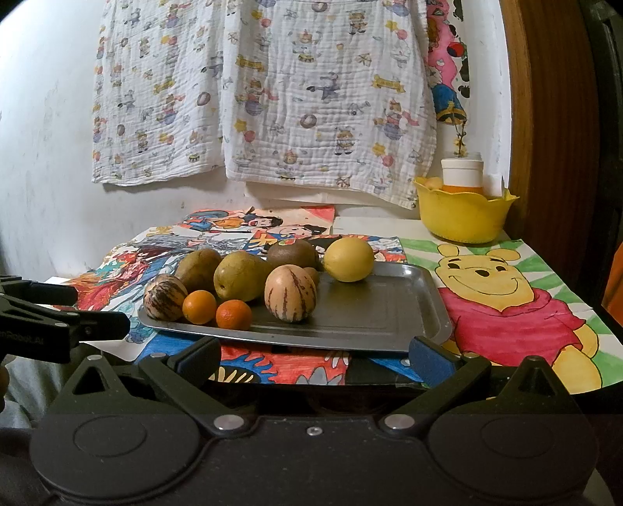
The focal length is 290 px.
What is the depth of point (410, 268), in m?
0.36
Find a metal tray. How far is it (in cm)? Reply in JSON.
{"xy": [377, 313], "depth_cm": 28.2}
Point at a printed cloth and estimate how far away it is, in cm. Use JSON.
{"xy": [327, 101], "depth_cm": 55.1}
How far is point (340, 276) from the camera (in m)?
0.34
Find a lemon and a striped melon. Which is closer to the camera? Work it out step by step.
Lemon: at (349, 259), depth ≈ 33.3 cm
Striped melon: at (291, 294), depth ≈ 25.6 cm
Compare the depths: 25.6 < 33.3
Closer: striped melon
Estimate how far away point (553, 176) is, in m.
0.41
